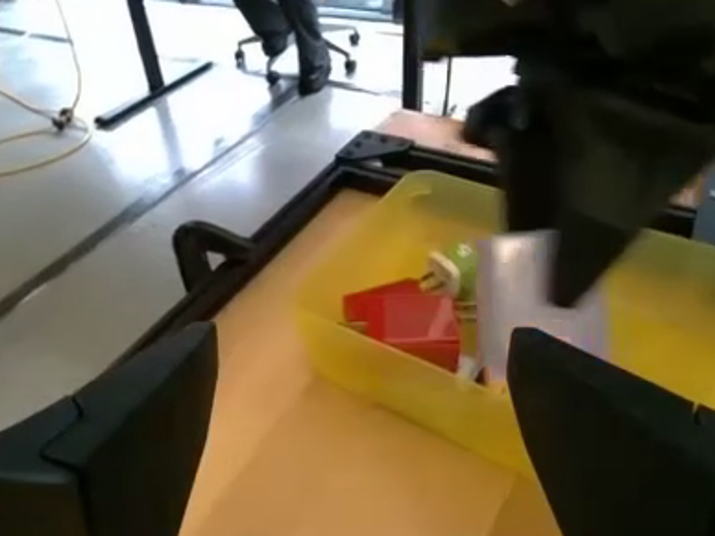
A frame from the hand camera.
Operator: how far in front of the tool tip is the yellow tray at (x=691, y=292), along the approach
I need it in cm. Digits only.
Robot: 28.2
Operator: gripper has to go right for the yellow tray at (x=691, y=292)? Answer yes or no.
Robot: yes
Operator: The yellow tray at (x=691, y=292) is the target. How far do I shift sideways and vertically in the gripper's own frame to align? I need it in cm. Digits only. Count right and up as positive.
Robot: (25.9, -11.6)
